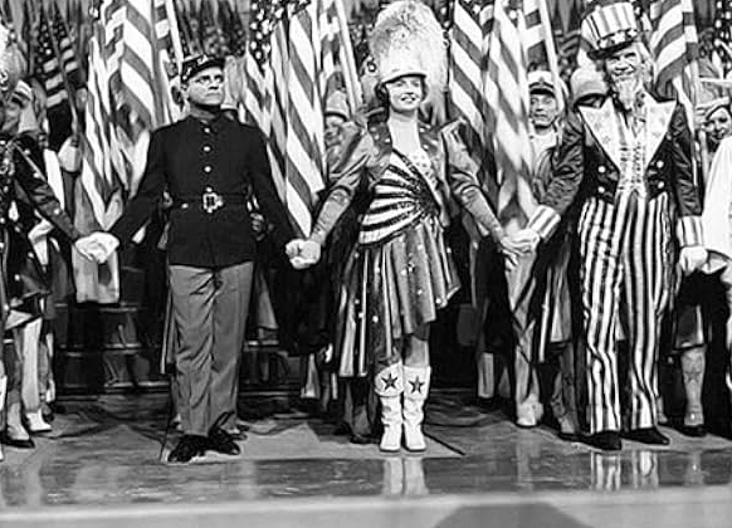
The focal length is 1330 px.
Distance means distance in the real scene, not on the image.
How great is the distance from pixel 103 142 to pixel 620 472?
3.22 m

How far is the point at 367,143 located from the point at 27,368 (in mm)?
1881

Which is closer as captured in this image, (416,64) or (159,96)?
(416,64)

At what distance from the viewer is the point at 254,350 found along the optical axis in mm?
7331

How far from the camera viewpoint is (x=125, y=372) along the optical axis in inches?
289

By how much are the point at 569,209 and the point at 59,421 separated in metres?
2.66

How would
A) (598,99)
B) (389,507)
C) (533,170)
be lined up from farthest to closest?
(533,170)
(598,99)
(389,507)

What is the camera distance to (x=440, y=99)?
6991 millimetres

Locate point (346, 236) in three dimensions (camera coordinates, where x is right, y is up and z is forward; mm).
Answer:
(-84, 116, 5700)

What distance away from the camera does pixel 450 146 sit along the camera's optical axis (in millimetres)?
5538

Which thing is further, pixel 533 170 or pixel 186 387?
pixel 533 170

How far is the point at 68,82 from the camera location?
7305 mm

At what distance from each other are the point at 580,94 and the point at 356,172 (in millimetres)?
1032

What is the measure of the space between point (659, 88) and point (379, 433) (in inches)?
93.1

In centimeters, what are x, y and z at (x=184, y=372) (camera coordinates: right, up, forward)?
(-74, -44, 542)

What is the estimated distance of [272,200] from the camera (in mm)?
5468

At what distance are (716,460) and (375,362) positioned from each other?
4.66 feet

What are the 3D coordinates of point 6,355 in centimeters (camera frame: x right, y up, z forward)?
(-154, -39, 572)

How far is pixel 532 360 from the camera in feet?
20.0

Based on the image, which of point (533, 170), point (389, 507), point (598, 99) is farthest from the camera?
point (533, 170)

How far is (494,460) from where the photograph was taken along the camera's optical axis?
17.8 feet

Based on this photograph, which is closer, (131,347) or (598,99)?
(598,99)

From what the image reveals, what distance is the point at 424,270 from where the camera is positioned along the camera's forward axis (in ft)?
17.7
